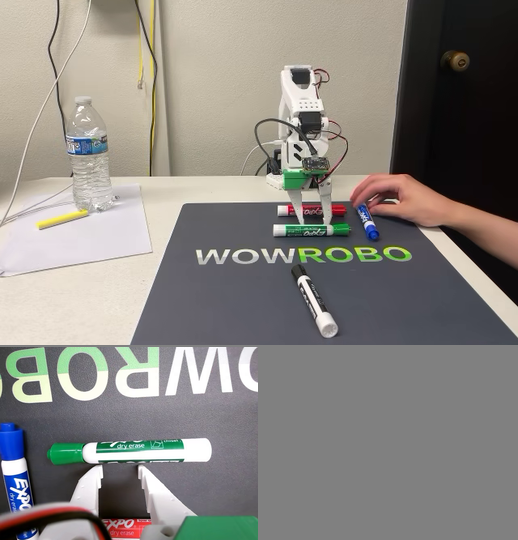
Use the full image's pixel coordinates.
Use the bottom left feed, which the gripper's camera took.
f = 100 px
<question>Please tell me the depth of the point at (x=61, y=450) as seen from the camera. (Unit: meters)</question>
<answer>0.107 m.</answer>
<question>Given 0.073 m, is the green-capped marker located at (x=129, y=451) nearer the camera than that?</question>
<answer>Nope.</answer>
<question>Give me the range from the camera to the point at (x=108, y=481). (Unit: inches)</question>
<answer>5.0 in.</answer>
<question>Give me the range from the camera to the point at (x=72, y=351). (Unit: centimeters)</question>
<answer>10.2 cm.</answer>
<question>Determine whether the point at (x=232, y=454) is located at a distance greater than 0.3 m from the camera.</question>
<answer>Nope.</answer>
